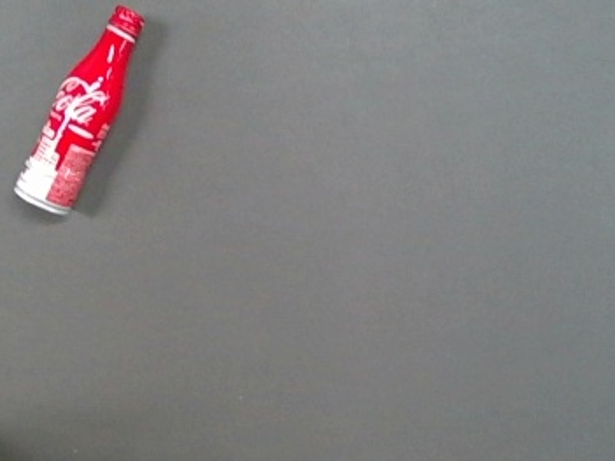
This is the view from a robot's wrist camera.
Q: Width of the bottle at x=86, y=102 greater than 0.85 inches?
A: Yes
